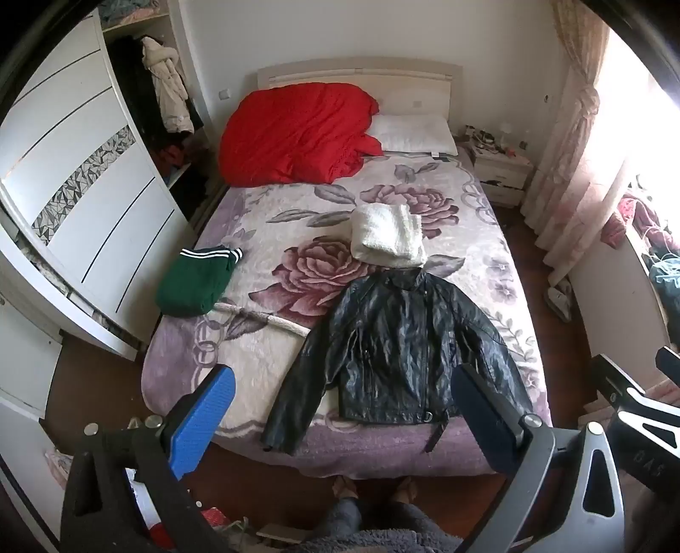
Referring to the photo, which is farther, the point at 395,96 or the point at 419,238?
the point at 395,96

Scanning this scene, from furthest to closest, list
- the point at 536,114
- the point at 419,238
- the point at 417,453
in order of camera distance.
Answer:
the point at 536,114 > the point at 419,238 > the point at 417,453

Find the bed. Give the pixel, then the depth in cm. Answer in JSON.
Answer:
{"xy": [272, 226], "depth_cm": 107.4}

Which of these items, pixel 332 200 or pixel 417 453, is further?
pixel 332 200

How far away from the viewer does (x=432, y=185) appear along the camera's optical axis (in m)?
1.19

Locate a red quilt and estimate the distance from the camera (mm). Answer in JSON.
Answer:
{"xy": [293, 132], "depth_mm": 1175}

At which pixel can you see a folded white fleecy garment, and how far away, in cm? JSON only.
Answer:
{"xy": [389, 236], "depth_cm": 87.2}

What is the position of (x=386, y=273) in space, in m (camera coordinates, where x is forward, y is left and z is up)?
(0.859, -0.150, 0.036)

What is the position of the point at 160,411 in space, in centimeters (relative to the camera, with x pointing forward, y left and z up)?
(68.8, 61.9, -43.5)

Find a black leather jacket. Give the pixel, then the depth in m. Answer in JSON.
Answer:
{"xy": [395, 349], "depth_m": 0.710}

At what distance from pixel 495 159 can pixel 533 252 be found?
2.244ft

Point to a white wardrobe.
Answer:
(85, 192)

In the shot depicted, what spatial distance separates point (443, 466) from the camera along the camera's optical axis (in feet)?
1.93

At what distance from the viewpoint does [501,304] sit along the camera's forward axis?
2.543 ft

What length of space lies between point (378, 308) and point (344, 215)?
0.47 m

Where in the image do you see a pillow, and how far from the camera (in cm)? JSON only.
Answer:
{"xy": [412, 134], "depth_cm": 135.0}

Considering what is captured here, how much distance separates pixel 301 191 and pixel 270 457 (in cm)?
109.5

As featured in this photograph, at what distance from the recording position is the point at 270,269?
933mm

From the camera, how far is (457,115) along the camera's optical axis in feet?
4.53

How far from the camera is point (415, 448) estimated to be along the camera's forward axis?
23.49 inches

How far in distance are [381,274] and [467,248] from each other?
1.229 ft

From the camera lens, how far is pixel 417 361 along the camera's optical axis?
694 millimetres

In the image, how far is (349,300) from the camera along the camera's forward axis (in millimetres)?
813
